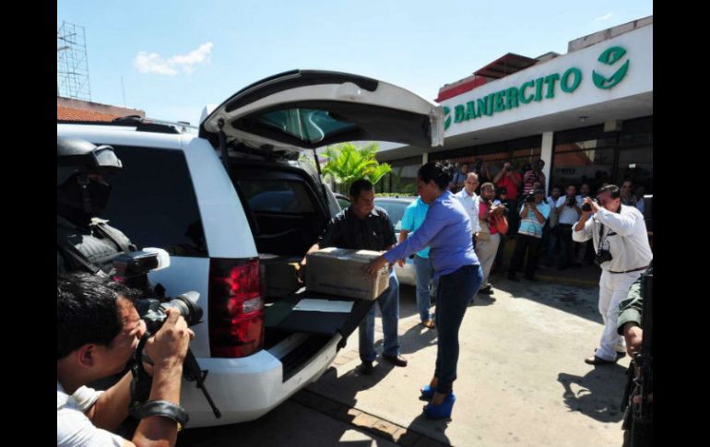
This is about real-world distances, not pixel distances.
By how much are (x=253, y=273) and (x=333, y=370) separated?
187cm

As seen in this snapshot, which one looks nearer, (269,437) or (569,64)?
(269,437)

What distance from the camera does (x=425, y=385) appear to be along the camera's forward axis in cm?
323

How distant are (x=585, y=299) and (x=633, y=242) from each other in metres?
2.99

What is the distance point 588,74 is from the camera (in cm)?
772

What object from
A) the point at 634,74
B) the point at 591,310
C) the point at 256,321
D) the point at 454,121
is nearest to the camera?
the point at 256,321

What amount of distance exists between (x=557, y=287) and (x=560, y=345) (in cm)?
281

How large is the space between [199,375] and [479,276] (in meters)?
2.00

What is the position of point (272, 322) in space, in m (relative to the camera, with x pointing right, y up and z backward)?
(-0.54, -0.64, -2.45)

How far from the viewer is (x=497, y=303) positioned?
5.58 metres

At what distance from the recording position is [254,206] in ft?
13.1

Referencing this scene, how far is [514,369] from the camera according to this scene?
11.6 feet

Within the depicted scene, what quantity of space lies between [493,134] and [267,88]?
410 inches

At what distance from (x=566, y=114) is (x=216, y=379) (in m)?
9.22

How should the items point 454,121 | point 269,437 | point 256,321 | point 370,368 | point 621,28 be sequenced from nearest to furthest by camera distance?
point 256,321
point 269,437
point 370,368
point 454,121
point 621,28

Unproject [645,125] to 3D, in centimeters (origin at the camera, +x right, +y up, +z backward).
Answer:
(651, 219, -842)

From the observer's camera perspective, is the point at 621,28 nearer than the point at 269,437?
No

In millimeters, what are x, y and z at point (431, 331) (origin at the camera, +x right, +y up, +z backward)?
(901, -1278, -4457)

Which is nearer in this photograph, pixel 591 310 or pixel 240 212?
pixel 240 212

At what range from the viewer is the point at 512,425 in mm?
2709

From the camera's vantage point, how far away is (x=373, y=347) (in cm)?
364

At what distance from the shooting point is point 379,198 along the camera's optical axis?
6656 mm

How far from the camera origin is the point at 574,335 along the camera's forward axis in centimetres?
442
